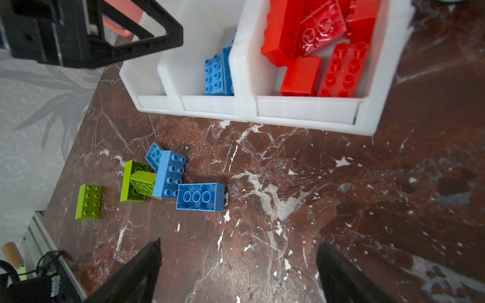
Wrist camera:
Question: The red lego at pixel <349, 57> would fall on which page of a book spread, right or left, if the image is printed mirrored?
(A) left
(B) right
Answer: A

Question: Is the blue studded plastic brick at pixel <201, 197> inside a full-height crop that spans from the image's left edge to the gripper?
(A) yes
(B) no
Answer: A

Question: In a left-right mirrored copy of the photo, which side of the lime green lego at pixel <90, 191> is the red lego at pixel <349, 57> on, left or right?
(A) left
(B) right
Answer: A

Question: If the box drawn around the blue studded plastic brick at pixel <201, 197> is expanded until it covers the lime green lego at pixel <90, 191> too, which vertical edge of the box stays where it was, the left or right one?
(A) left
(B) right
Answer: B

Question: Which fits the blank to make this true, farther from or closer to: 'the blue studded plastic brick at pixel <201, 197> is ___ the camera than the lime green lego at pixel <90, 191>'?
(A) farther from
(B) closer to
Answer: B

Question: Suppose a person claims the lime green lego at pixel <90, 191> is closer to the lens than the blue studded plastic brick at pixel <201, 197>. Is that person wrong or right?
(A) wrong
(B) right
Answer: A

